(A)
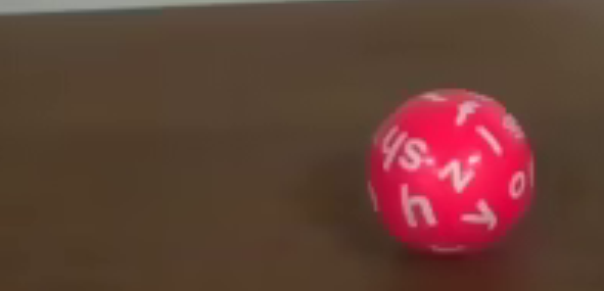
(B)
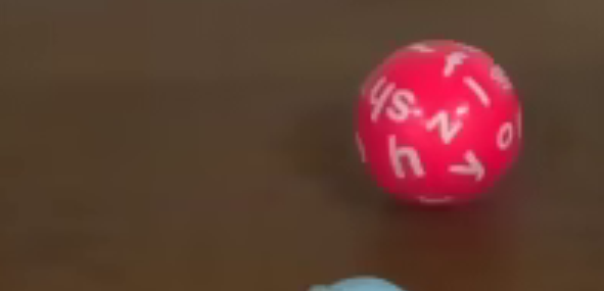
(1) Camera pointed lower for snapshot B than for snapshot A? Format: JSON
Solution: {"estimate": "yes"}
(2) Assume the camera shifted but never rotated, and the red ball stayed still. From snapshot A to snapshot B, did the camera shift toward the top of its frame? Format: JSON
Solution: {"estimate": "no"}
